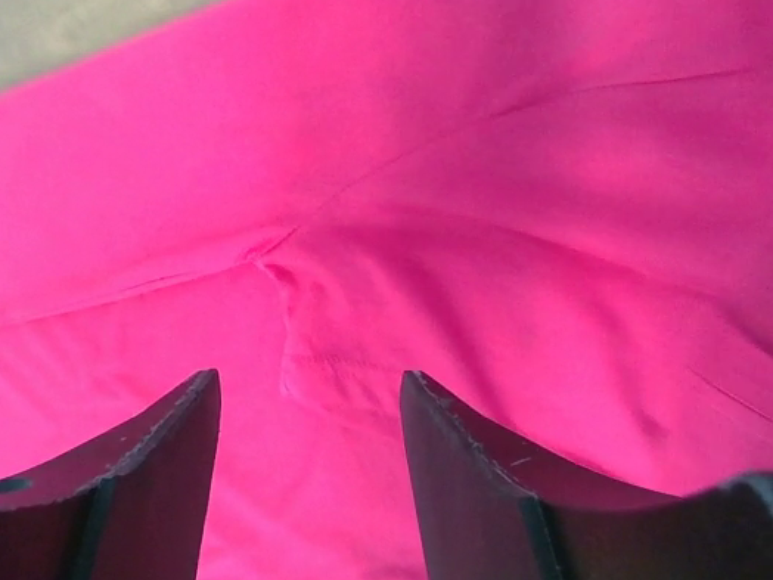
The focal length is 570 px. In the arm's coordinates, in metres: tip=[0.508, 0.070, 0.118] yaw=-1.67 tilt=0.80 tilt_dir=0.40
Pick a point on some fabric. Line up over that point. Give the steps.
Fabric: at (483, 171)
Spot straight below the gripper: (428, 279)
Gap right in the picture ≈ 0.022 m
Gap up in the picture ≈ 0.046 m
Picture right, in the arm's axes = (cos(yaw), sin(yaw)) = (cos(-1.67), sin(-1.67)) = (-0.099, -0.995)
Picture up, in the arm's axes = (-sin(yaw), cos(yaw)) = (0.995, -0.099)
Move = gap right · picture right + gap up · picture up = 0.022 · (-0.099, -0.995) + 0.046 · (0.995, -0.099) = (0.044, -0.026) m
Target = tip + move = (0.508, 0.070) + (0.044, -0.026) = (0.552, 0.044) m
Length of the move = √(0.044² + (-0.026)²) = 0.051 m
Already lined up (within 0.02 m)? 0.051 ≥ 0.02, so no
